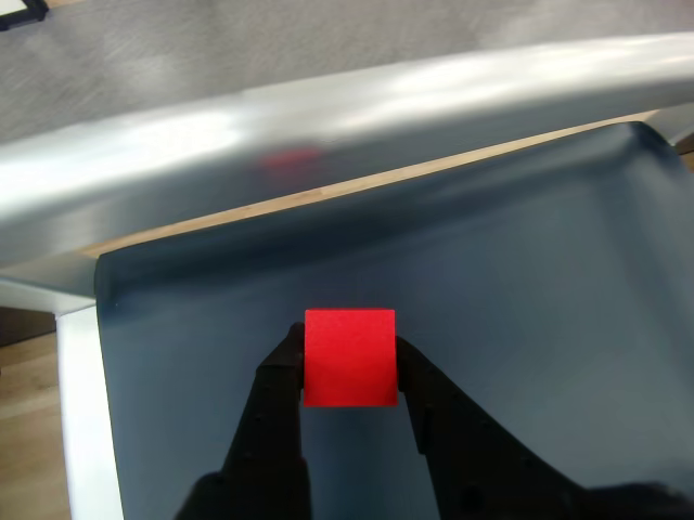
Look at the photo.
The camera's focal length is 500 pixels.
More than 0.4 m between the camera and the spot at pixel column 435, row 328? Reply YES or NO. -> NO.
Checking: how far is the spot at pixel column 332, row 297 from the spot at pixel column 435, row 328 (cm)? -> 4.8 cm.
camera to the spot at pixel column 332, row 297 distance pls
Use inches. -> 8.7 in.
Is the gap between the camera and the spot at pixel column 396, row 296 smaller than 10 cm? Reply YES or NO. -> NO.
